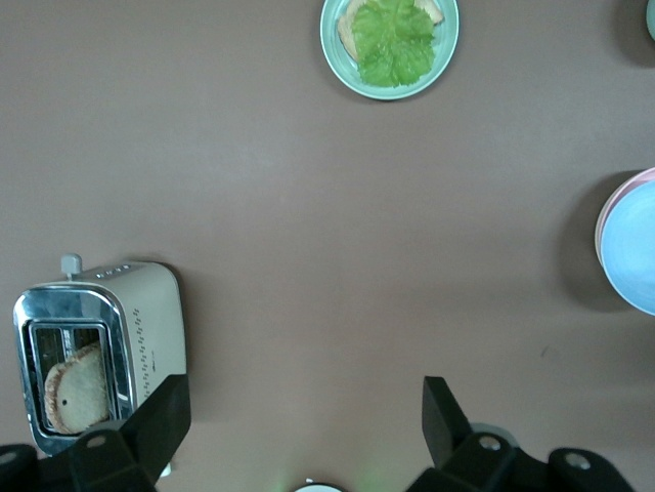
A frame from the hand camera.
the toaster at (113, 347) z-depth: 50.5 centimeters
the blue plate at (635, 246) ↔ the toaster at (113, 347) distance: 75.3 centimeters
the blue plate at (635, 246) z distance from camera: 59.0 centimeters
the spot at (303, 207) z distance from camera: 63.3 centimeters
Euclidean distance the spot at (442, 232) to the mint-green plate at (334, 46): 32.2 centimeters
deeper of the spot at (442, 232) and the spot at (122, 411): the spot at (442, 232)
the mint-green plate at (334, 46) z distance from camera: 57.7 centimeters
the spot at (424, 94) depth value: 59.5 centimeters
